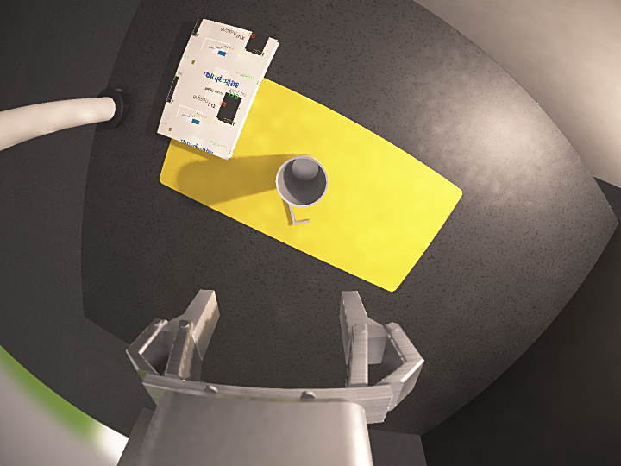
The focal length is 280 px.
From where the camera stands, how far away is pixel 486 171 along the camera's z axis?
0.486 metres

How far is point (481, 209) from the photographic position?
52.0 centimetres

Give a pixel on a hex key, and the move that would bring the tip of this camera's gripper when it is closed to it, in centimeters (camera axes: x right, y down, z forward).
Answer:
[293,217], offset (-1.4, -7.0, 38.2)

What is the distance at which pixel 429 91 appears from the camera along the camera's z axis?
43.3 centimetres

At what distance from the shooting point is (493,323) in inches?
25.67

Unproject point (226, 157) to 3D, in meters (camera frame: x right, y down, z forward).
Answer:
(-0.150, -0.135, 0.475)

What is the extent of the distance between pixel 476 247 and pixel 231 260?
545mm

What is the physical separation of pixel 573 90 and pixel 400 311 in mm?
712

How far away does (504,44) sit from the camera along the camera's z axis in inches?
18.07

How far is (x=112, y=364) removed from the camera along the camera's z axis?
1.835 meters

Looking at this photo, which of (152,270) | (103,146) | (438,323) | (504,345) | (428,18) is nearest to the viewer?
(428,18)

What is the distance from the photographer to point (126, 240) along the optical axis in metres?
0.575

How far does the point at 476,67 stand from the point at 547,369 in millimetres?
891

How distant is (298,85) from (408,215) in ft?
1.052

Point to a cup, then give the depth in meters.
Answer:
(302, 180), 0.504 meters

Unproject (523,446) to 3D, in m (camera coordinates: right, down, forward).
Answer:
(0.663, 0.665, 0.510)

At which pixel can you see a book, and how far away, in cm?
[216,86], 42.2 cm

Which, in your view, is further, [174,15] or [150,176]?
[150,176]

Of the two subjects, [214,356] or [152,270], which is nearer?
[152,270]

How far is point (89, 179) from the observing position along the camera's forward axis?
1.683 ft
